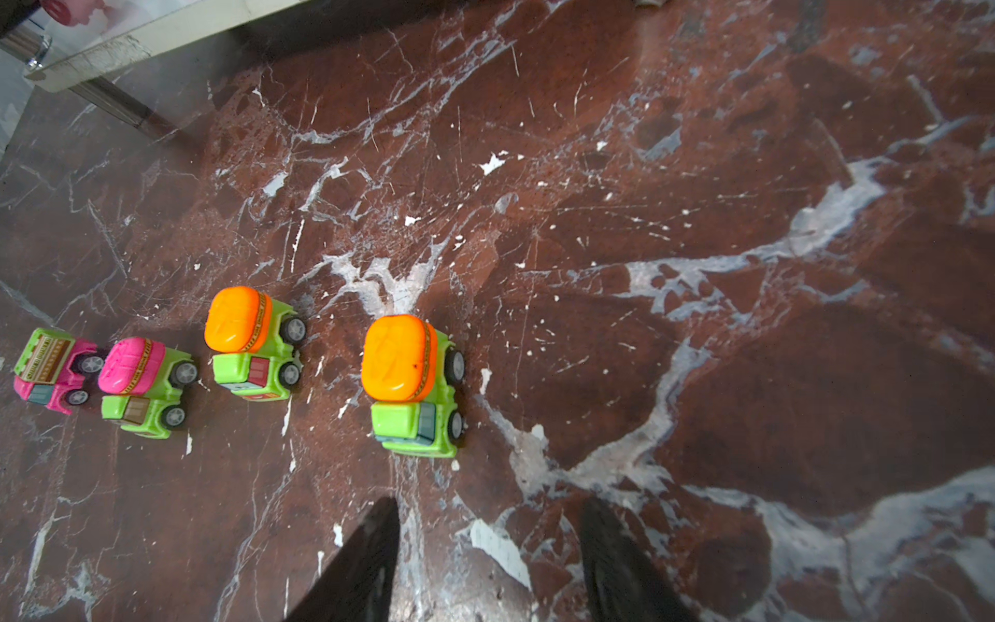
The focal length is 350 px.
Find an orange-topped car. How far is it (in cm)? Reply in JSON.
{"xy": [412, 361], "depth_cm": 12.2}
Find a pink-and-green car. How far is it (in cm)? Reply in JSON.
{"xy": [146, 374], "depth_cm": 19.4}
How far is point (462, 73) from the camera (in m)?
0.200
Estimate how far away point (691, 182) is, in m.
0.139
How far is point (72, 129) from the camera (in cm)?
40.2
